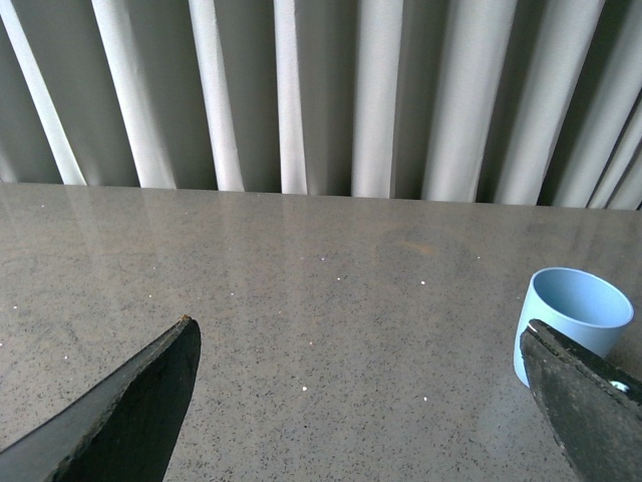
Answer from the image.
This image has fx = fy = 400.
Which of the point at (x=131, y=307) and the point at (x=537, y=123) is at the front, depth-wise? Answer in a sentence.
The point at (x=131, y=307) is in front.

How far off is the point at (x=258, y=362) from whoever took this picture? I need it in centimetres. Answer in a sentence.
The point at (x=258, y=362) sits about 40.2 centimetres away.

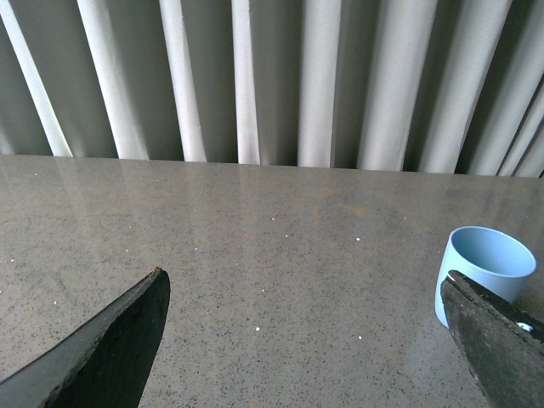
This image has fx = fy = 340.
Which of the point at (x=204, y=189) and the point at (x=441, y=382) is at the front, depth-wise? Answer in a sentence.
The point at (x=441, y=382) is in front.

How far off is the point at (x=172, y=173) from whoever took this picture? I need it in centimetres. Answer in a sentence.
The point at (x=172, y=173) sits about 70.3 centimetres away.

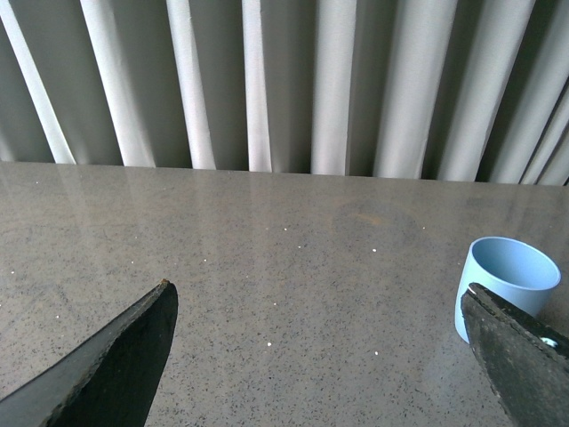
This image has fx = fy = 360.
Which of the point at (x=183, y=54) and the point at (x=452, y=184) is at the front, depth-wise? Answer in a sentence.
The point at (x=183, y=54) is in front.

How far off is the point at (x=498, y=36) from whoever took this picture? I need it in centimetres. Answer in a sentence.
The point at (x=498, y=36) sits about 56.0 centimetres away.

